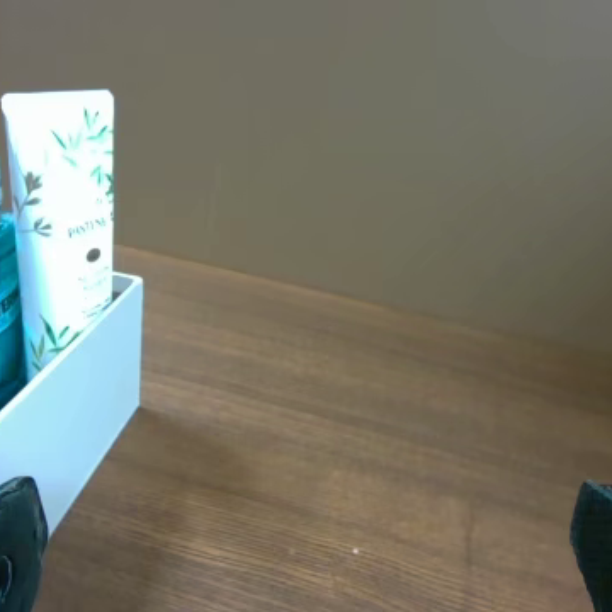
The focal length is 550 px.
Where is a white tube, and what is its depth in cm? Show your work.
Position in the image: (58, 119)
Opposite edges: (17, 236), (112, 231)
Size in the image = √((112 − 17)² + (236 − 231)²) = 95 px
Real size ≈ 5.1 cm
Distance = focal length × real size ÷ size in the image = 550 × 5.1 ÷ 95 = 29.5 cm
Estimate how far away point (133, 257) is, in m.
0.62
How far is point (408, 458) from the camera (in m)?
0.40
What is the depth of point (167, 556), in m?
0.29
